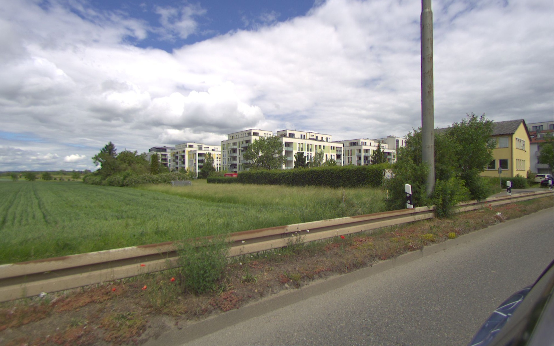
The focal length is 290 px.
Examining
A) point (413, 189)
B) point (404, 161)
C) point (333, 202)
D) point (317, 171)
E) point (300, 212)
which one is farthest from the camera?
point (317, 171)

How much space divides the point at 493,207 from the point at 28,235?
14.9 m

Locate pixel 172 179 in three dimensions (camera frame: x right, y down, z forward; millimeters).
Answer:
(-20870, 1958, 59643)

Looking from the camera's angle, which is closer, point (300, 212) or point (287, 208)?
point (300, 212)

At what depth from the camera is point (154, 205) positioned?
839 inches

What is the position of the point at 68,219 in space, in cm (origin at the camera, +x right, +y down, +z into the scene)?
(-959, 224, 1340)

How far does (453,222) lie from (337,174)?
3639 centimetres

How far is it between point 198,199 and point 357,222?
16.4 meters

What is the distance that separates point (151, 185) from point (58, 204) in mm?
35631

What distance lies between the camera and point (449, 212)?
291 inches

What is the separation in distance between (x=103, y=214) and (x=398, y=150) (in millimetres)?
14546

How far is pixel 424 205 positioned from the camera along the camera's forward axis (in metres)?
7.00

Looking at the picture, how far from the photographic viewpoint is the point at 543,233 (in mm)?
7161

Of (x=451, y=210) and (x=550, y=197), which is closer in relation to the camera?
(x=451, y=210)

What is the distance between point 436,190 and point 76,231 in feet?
37.8

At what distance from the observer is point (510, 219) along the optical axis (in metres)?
8.66

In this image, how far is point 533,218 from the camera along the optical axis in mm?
9527

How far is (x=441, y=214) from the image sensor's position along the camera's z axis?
7367 mm

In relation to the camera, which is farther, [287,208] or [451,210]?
[287,208]

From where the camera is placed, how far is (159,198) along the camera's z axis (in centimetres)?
2830

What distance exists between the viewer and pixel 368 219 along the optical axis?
1535cm

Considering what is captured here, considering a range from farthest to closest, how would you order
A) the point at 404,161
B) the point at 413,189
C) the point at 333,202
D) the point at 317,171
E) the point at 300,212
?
1. the point at 317,171
2. the point at 333,202
3. the point at 300,212
4. the point at 404,161
5. the point at 413,189

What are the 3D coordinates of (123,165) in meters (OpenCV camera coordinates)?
(-41.63, -1.08, 79.60)
